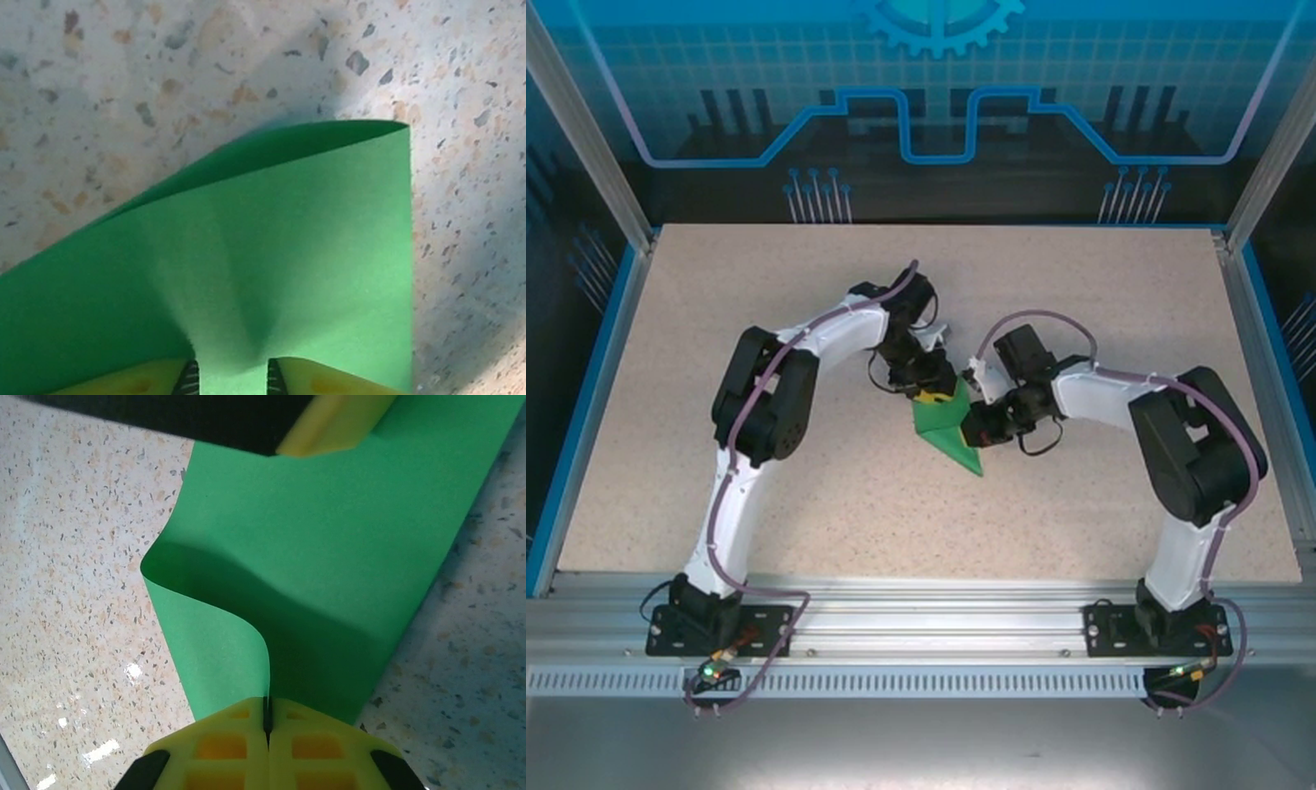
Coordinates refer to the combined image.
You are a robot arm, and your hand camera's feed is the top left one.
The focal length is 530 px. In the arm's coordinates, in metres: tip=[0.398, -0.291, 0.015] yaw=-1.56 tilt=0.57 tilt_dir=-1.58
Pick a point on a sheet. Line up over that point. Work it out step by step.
Sheet: at (290, 227)
Spot straight below the gripper: (224, 375)
Gap right in the picture ≈ 0.011 m
Gap up in the picture ≈ 0.029 m
Picture right, in the arm's axes = (cos(yaw), sin(yaw)) = (cos(-1.56), sin(-1.56)) = (0.011, -1.000)
Picture up, in the arm's axes = (-sin(yaw), cos(yaw)) = (1.000, 0.011)
Move = gap right · picture right + gap up · picture up = 0.011 · (0.011, -1.000) + 0.029 · (1.000, 0.011) = (0.029, -0.011) m
Goal = tip + move = (0.398, -0.291) + (0.029, -0.011) = (0.427, -0.302) m
Length of the move = √(0.029² + (-0.011)²) = 0.031 m
Lined up before moving (within 0.02 m)? 0.031 ≥ 0.02, so no
